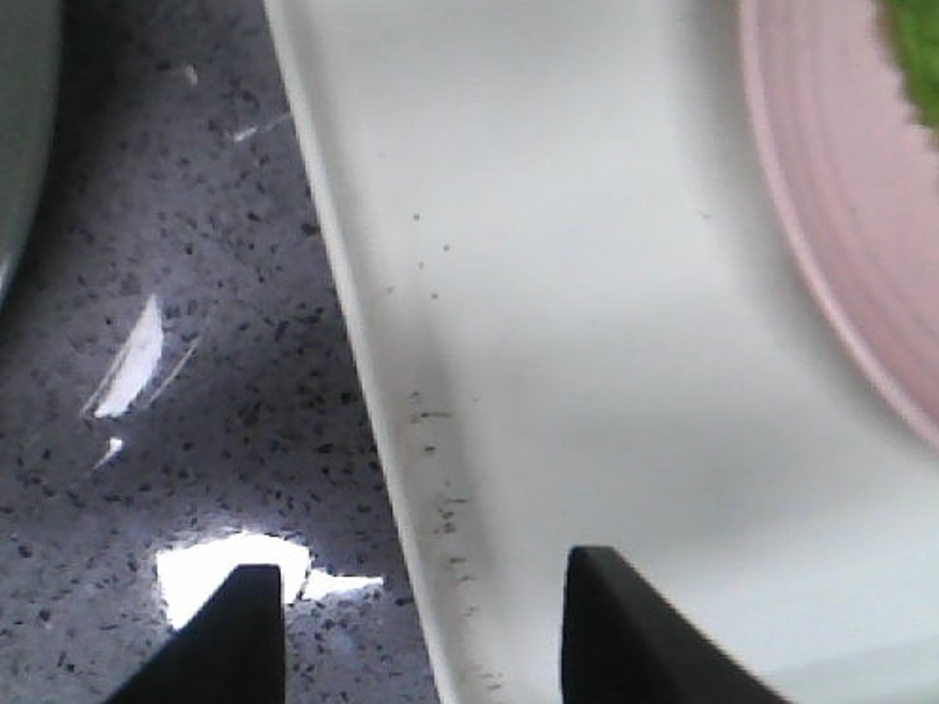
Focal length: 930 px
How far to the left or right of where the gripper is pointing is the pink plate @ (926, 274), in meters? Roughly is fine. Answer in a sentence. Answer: In the left-right direction, the pink plate @ (926, 274) is displaced from the claw by 0.09 m right.
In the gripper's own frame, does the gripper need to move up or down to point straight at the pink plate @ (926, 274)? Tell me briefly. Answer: Go up.
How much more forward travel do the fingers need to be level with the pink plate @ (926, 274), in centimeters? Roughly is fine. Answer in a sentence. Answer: Ignoring sideways offset, the pink plate @ (926, 274) is ahead of the fingertips along the gripper's axis by 6 cm.
